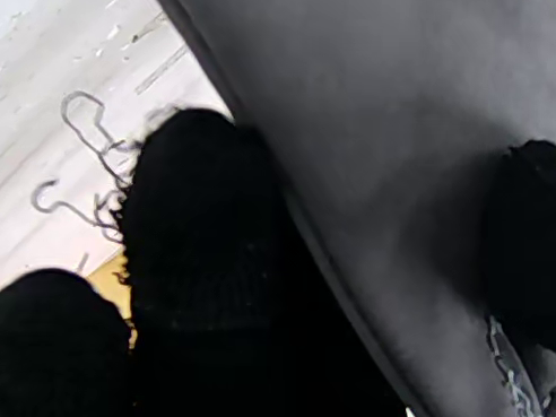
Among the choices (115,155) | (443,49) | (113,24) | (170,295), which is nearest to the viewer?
(170,295)

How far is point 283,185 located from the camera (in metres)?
0.093

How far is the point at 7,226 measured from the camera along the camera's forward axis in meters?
0.352

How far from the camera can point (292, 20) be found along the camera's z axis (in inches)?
3.81

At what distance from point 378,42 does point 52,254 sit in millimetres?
379

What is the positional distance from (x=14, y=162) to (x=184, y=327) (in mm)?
248

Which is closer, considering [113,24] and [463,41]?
[463,41]

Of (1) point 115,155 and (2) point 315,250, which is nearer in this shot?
(2) point 315,250

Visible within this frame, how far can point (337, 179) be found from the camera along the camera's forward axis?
0.095 metres

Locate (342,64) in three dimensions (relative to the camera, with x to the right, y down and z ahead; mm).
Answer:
(11, -22, 99)

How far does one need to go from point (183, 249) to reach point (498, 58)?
0.072m

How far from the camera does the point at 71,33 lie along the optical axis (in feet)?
0.832

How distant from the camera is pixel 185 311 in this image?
0.267 ft

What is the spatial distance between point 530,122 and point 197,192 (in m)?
0.070

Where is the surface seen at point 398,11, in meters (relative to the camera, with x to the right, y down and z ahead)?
(0.020, -0.032, 0.106)

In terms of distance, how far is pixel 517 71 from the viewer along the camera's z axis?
4.69 inches

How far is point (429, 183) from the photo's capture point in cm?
10.2

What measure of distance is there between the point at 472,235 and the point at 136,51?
0.229m

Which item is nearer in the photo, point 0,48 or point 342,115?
point 342,115

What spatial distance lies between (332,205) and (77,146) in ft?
0.875

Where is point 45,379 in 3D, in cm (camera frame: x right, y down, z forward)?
(-3.1, 2.3, 8.3)

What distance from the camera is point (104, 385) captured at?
86 mm

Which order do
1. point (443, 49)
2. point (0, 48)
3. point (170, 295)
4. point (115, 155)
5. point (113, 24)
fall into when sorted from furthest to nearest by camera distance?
point (115, 155) → point (113, 24) → point (0, 48) → point (443, 49) → point (170, 295)
